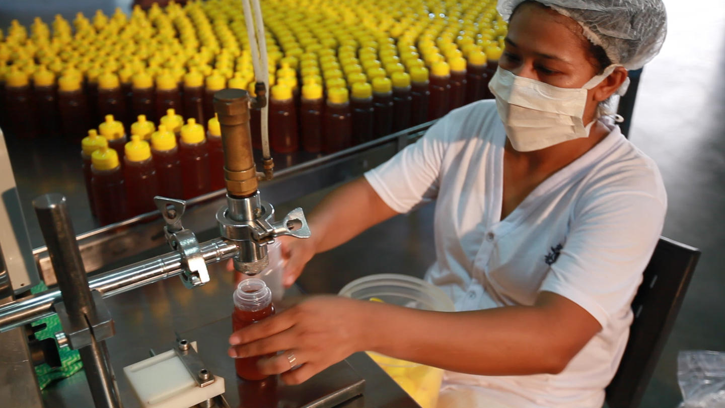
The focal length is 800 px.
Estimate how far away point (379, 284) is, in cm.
128.8
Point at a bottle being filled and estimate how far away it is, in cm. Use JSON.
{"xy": [248, 316], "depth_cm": 96.5}
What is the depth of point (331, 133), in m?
1.737
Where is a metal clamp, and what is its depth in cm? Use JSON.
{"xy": [183, 242], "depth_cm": 78.5}
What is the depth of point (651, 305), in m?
1.224
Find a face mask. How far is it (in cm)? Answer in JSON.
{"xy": [540, 110], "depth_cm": 124.7}
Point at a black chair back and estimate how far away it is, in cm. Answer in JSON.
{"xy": [652, 320], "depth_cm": 122.1}
